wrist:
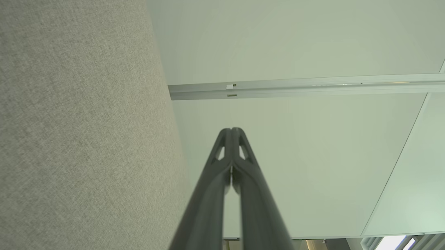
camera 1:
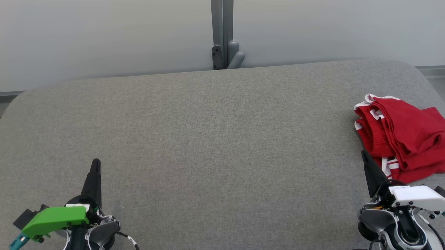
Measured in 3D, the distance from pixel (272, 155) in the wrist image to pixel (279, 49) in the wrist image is 47 centimeters.
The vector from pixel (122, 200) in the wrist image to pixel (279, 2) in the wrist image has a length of 64 centimeters.
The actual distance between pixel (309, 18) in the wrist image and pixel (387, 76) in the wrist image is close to 36 centimeters.
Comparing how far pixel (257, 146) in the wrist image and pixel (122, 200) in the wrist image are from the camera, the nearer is pixel (122, 200) in the wrist image.
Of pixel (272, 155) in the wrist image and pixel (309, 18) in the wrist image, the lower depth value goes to pixel (309, 18) in the wrist image.
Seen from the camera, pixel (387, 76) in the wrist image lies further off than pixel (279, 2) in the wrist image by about 10 centimeters.
